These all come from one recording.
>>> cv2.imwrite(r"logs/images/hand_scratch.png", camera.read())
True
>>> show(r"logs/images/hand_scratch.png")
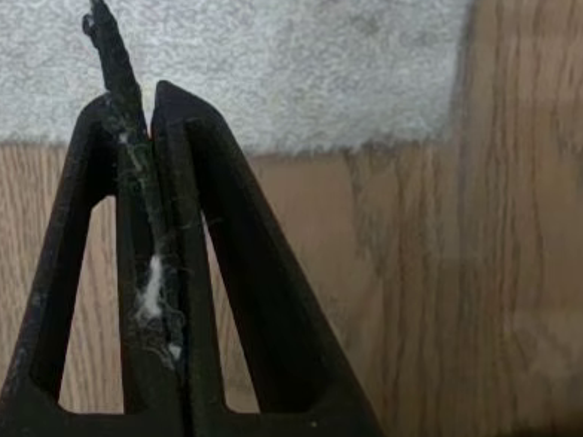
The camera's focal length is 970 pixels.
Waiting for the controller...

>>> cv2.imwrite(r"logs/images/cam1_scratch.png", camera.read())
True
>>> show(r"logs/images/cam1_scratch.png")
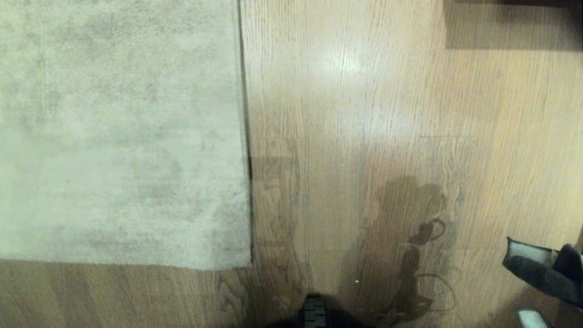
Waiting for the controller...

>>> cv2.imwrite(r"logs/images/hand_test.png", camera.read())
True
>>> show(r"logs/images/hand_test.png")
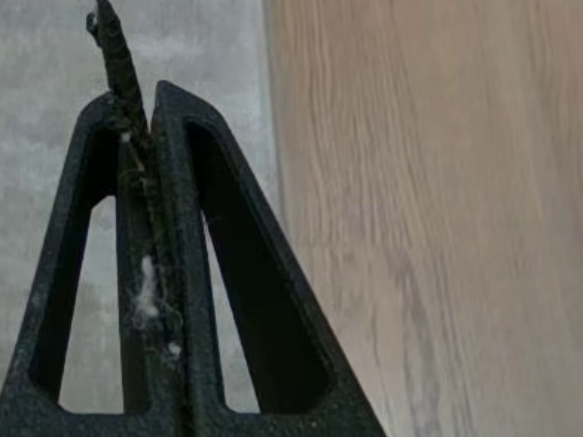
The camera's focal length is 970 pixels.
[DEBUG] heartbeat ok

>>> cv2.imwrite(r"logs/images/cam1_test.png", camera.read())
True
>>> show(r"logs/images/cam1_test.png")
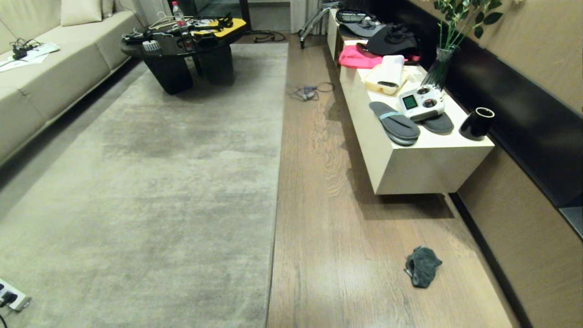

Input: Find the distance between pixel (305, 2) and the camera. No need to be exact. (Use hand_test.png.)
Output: 39 in
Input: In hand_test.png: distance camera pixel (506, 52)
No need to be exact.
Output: 40 in
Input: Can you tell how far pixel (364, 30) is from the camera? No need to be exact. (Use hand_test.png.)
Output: 39 in
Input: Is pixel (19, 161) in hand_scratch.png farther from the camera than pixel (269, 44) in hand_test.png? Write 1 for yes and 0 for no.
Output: 0
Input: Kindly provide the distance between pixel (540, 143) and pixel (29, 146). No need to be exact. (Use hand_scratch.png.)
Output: 10 in
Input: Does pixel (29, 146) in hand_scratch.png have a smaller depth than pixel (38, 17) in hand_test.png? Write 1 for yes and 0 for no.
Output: 1
